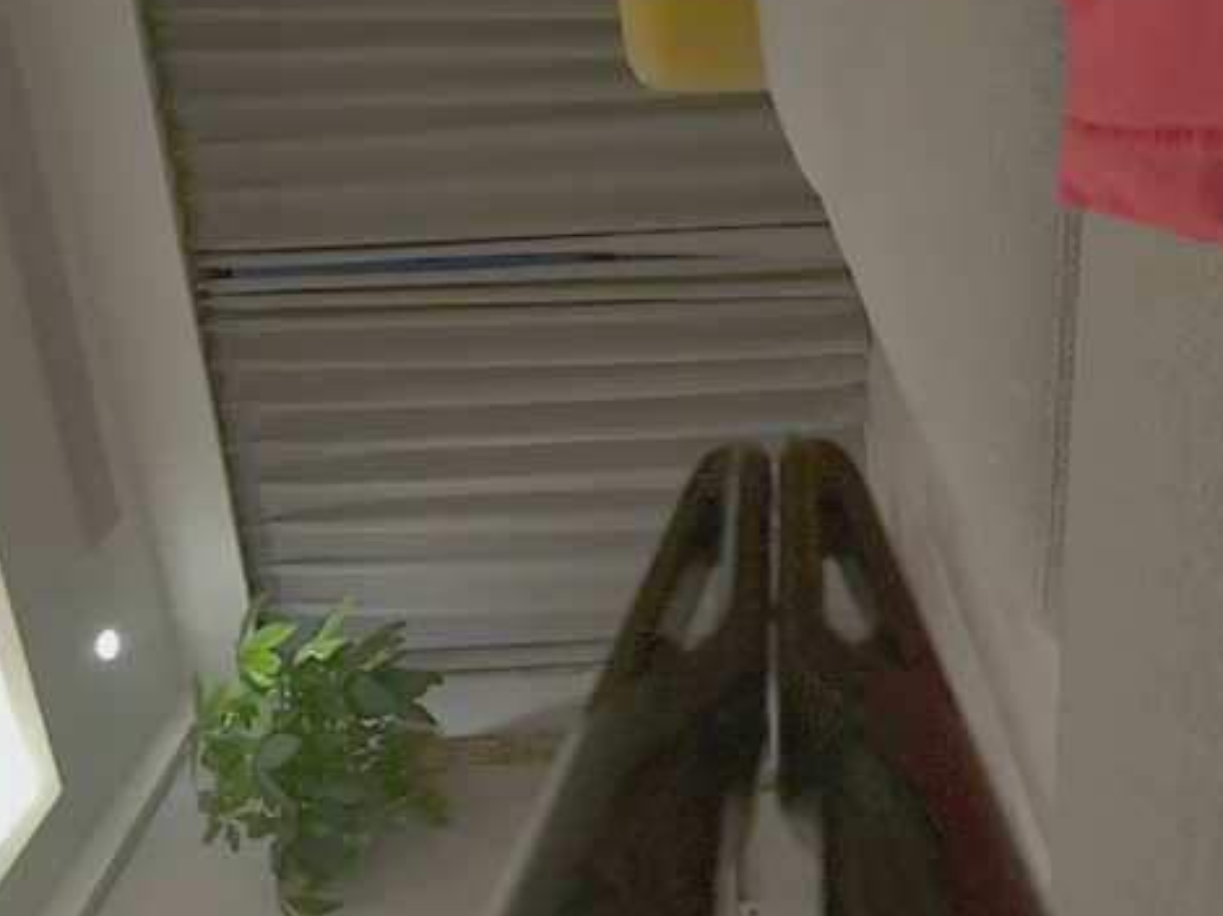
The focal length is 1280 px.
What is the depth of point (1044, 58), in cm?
55.6
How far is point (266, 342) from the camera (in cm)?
390.5
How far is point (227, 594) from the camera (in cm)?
406.9
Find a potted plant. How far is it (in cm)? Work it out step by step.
Position in the image: (313, 761)
Edge pixels: (207, 828), (410, 666)
Apparent size = √((410 − 207)² + (828 − 666)²) = 260 px
Physical size ≈ 69.0 cm
Distance = focal length × physical size / apparent size = 1280 × 69.0 / 260 = 339.7 cm
